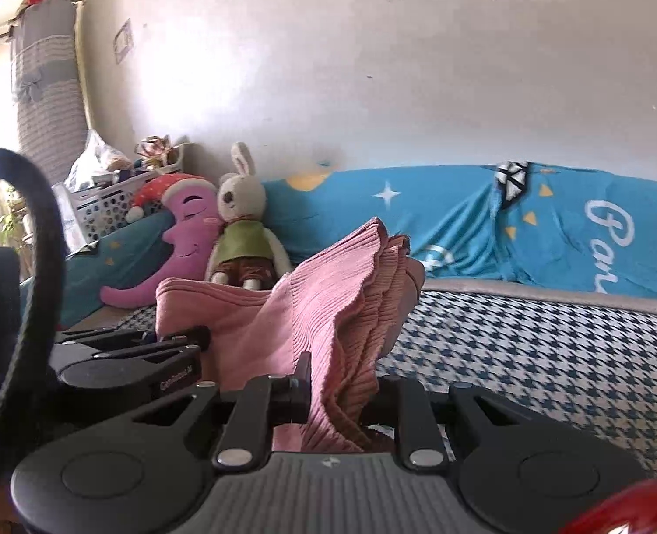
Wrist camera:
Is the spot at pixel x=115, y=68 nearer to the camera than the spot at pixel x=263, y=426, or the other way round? The spot at pixel x=263, y=426
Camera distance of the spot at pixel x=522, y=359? 0.304 metres
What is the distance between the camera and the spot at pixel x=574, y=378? 0.252 metres
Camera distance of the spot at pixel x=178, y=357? 0.150 metres
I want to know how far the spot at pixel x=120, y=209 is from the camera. 0.696 metres
